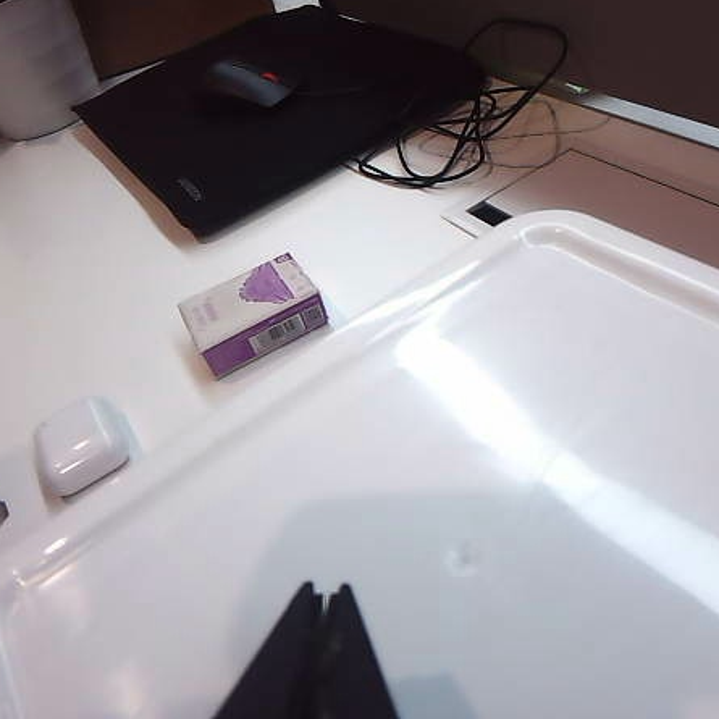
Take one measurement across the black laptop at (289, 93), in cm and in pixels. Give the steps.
True size ≈ 27.7 cm
Endpoints: (134, 177), (403, 33)
Size in pixels = √((403 - 134)² + (177 - 33)²) = 305 px
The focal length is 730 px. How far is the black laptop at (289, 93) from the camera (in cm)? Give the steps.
Distance = focal length · true size / size in pixels = 730 · 27.7 / 305 = 66.3 cm
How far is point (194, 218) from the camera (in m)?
0.533
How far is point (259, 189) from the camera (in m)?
0.544
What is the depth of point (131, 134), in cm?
66.4
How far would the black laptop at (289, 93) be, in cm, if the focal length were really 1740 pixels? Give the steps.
Distance = focal length · true size / size in pixels = 1740 · 27.7 / 305 = 158.0 cm
